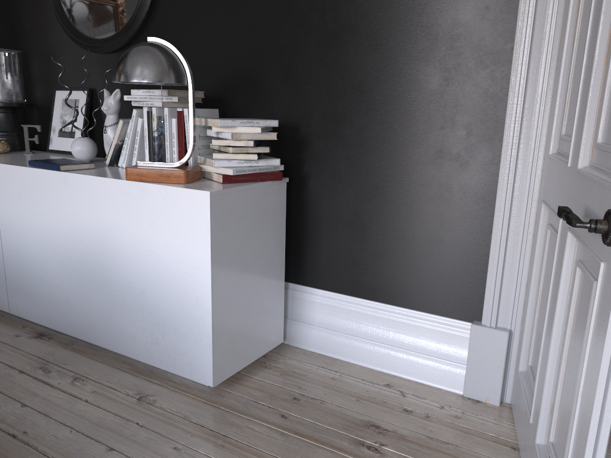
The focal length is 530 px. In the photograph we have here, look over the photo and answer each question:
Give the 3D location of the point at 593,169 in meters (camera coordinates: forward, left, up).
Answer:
(1.34, -0.73, 0.18)

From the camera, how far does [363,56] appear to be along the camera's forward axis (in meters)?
2.30

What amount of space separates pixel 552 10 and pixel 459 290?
3.72ft

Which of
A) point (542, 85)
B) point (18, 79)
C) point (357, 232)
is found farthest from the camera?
point (18, 79)

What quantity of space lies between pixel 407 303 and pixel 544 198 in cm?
78

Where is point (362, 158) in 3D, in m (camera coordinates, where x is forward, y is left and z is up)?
(2.40, -0.26, 0.37)

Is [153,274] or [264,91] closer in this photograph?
[153,274]

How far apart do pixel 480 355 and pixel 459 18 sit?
138 centimetres

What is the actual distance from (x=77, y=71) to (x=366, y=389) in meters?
2.55

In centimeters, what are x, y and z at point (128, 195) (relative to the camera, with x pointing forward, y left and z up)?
(228, 76, 19)

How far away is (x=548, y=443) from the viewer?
5.22 ft

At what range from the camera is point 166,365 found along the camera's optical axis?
2369mm

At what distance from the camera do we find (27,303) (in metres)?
2.85

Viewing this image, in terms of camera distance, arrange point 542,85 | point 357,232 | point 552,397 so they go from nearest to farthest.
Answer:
1. point 552,397
2. point 542,85
3. point 357,232

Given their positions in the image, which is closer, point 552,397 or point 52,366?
point 552,397

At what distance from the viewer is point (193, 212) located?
6.91ft

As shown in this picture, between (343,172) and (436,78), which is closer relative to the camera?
(436,78)

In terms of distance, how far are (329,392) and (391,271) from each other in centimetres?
61

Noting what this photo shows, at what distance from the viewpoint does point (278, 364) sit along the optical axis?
2555 mm

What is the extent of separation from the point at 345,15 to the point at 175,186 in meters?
1.05

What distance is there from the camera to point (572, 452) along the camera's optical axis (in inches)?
48.9

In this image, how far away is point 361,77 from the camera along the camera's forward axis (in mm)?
2327

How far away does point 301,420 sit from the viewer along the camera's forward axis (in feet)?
6.91
